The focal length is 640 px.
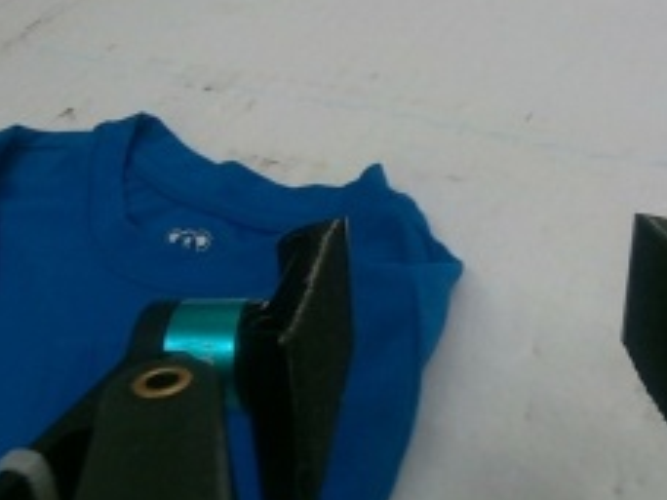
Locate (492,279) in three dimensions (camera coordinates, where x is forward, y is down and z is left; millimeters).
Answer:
(185, 9, -48)

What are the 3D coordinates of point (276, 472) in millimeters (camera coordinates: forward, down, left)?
(81, 28, 7)

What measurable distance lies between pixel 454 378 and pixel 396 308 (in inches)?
1.02

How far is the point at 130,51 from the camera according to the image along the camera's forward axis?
362 mm

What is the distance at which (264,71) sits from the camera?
0.305 meters

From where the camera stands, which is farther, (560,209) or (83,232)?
(83,232)

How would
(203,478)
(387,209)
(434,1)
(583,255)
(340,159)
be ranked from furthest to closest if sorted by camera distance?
(434,1) → (340,159) → (387,209) → (583,255) → (203,478)

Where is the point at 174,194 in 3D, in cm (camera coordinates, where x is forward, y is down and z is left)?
(25.4, -2.1, 5.9)

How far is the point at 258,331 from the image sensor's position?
0.079 m

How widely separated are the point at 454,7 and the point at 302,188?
0.129 m

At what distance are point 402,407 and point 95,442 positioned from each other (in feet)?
0.345

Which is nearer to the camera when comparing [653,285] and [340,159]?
[653,285]

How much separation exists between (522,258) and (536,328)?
26mm

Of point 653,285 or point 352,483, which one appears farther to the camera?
point 352,483

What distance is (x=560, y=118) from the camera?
0.730ft

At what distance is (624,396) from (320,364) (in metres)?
0.097

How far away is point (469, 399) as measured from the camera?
6.38 inches

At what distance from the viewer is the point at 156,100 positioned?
316 mm

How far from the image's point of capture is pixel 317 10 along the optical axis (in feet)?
1.090

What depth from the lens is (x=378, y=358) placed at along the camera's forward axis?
0.172 m

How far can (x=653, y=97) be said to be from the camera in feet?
0.706

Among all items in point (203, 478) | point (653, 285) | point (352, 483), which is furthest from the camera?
point (352, 483)

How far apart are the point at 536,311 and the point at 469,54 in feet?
0.450
